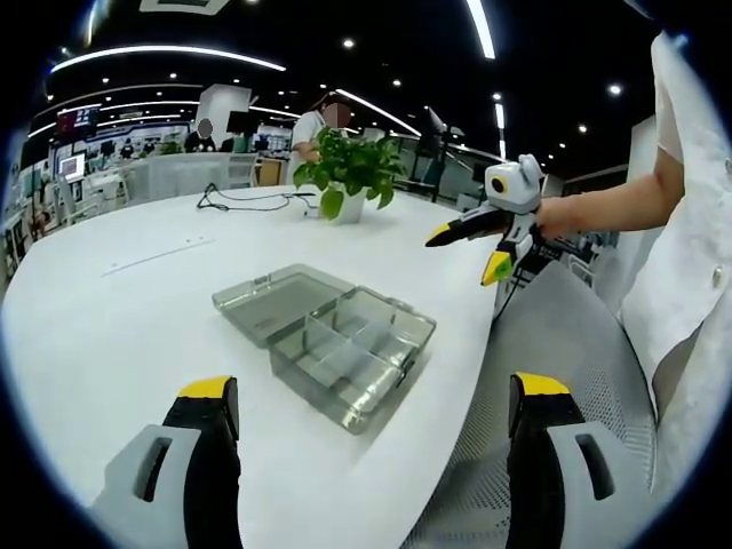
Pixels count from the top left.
Q1. Depth to the box at (343, 348), please. Answer in a sentence.
A1. By my estimate, the box at (343, 348) is 26.9 cm from the camera.

Q2. I'd like to know the distance between the box at (343, 348) and the surface at (335, 285). Answer in a sentence.
A2. The box at (343, 348) and the surface at (335, 285) are 10.2 cm apart.

Q3. Is it the surface at (273, 297) or the surface at (453, 149) that's closer to the camera? Answer in a sentence.
A3. Of the surface at (453, 149) and the surface at (273, 297), the one nearer the lens is the surface at (273, 297).

Q4. Could you estimate how far the surface at (335, 285) is from the camera? Answer in a sentence.
A4. The photo places the surface at (335, 285) at a depth of 34.1 cm.

Q5. Tell me the distance from the viewpoint to the surface at (437, 435). Answer in a sentence.
A5. By my estimate, the surface at (437, 435) is 18.5 cm from the camera.

